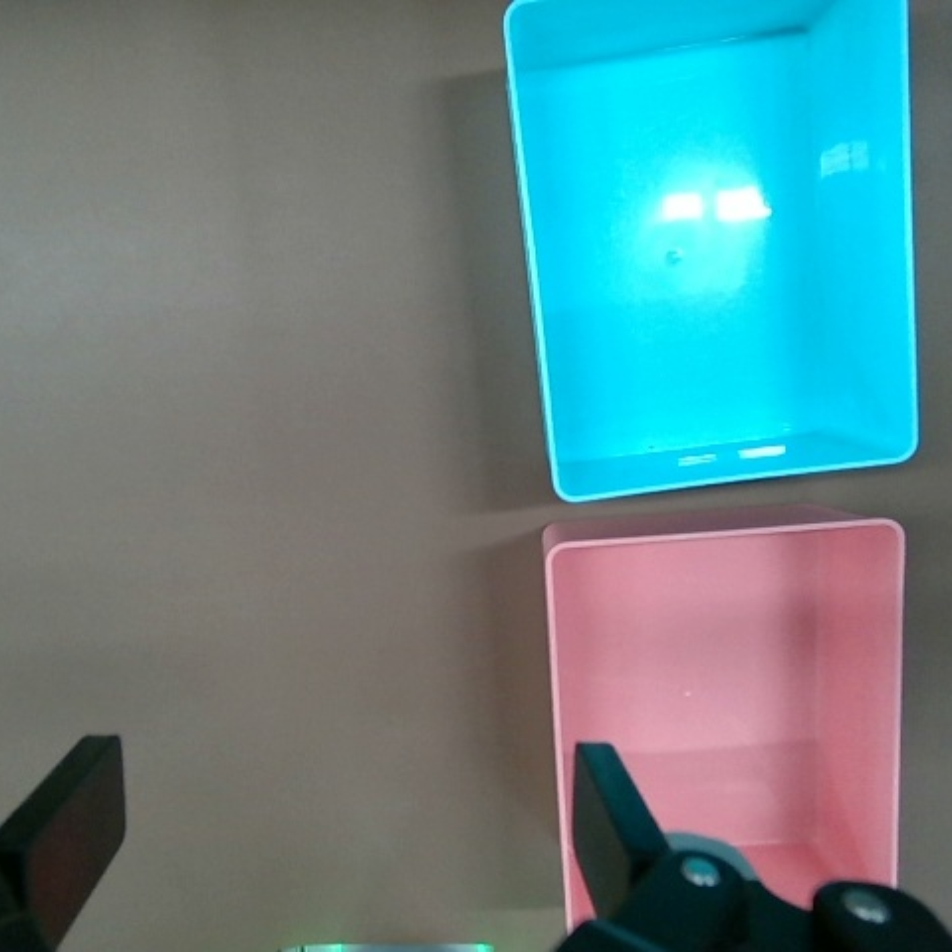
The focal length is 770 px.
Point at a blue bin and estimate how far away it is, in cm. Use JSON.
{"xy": [714, 157], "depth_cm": 57.5}
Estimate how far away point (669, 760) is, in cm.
65.5
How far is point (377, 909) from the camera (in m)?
0.692
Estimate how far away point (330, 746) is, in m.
0.668
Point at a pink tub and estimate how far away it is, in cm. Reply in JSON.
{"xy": [728, 643], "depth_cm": 63.5}
